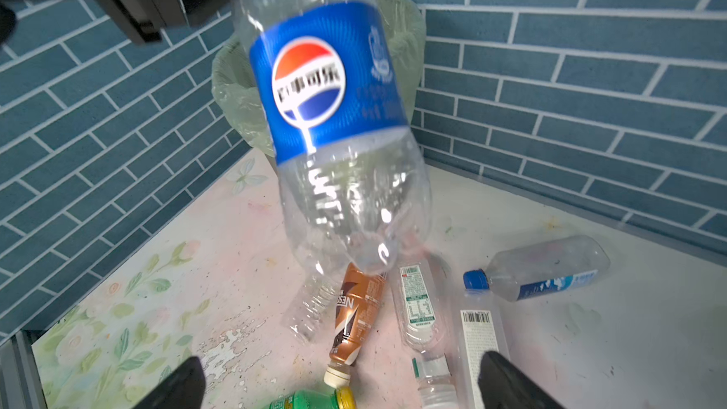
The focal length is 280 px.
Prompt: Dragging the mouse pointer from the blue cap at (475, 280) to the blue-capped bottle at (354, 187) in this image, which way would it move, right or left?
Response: Left

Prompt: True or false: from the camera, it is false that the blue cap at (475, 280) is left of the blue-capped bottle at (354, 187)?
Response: True

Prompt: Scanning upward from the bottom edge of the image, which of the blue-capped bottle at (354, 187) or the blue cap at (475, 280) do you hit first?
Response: The blue cap

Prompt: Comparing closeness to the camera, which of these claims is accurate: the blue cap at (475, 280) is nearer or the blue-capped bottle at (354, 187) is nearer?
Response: The blue-capped bottle is nearer

